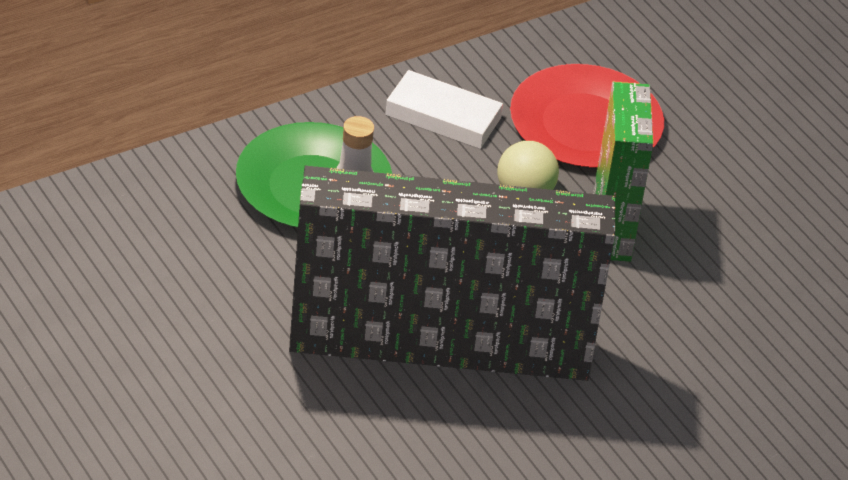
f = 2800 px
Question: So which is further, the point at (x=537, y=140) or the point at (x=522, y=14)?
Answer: the point at (x=522, y=14)

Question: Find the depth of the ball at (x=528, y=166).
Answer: about 3.01 m

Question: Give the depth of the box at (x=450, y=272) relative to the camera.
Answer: about 2.77 m

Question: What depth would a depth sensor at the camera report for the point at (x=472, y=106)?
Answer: about 3.12 m

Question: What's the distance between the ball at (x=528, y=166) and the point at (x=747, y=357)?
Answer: about 0.32 m

